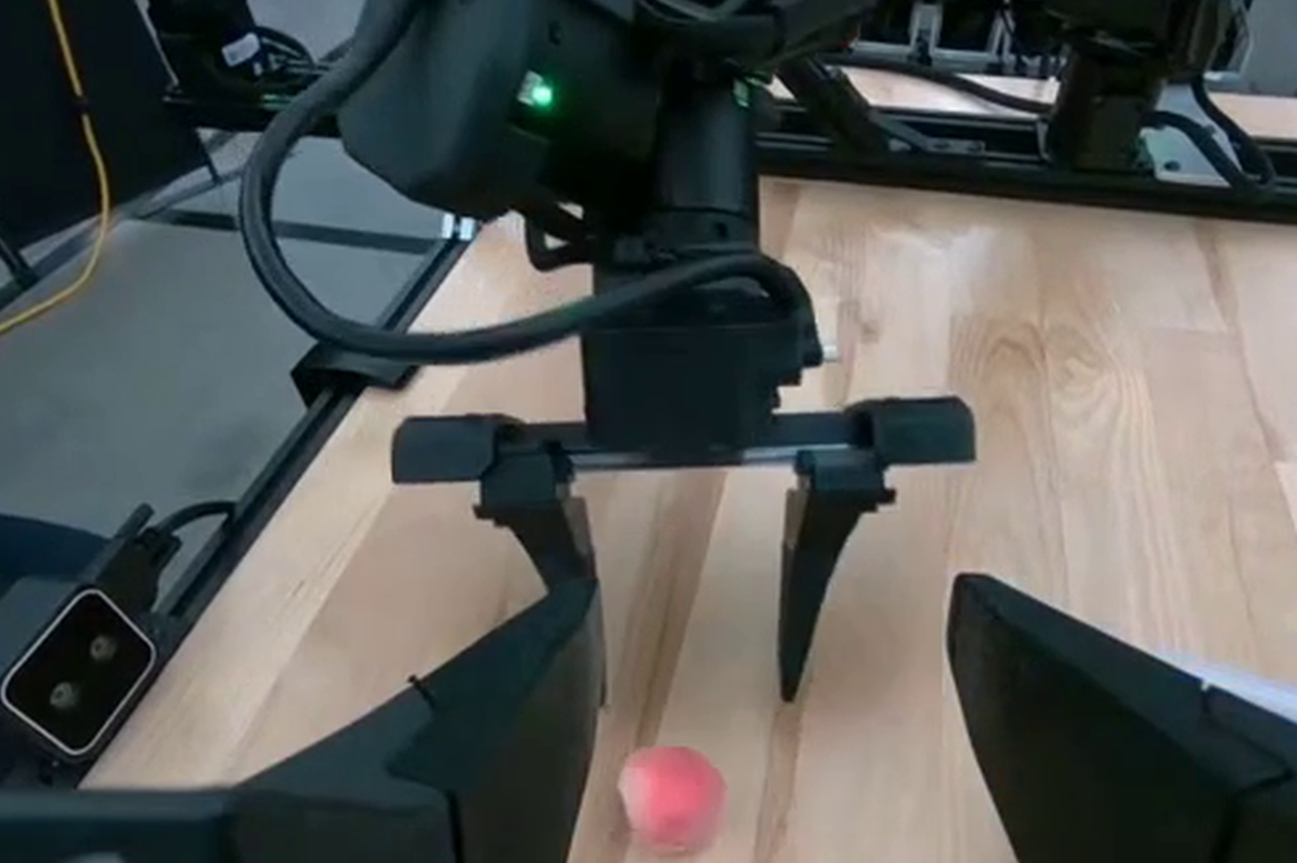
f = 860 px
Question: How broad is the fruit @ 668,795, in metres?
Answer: 0.033 metres

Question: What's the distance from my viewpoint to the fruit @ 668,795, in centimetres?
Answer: 24.9 centimetres

